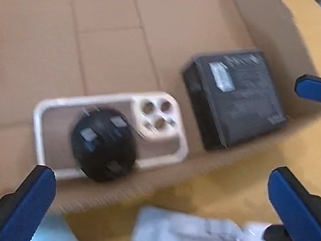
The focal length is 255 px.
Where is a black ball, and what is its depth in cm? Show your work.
Position in the image: (103, 148)
Opposite edges: (72, 152), (134, 137)
Size in pixels = sqrt((134 - 72)^2 + (152 - 137)^2) = 64 px
Actual size: about 5.2 cm
Depth = focal length * actual size / size in pixels = 255 * 5.2 / 64 = 20.7 cm
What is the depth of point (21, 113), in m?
0.234
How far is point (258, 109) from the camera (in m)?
0.269
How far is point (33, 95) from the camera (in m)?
0.244
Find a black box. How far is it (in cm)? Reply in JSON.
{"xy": [234, 99], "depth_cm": 26.4}
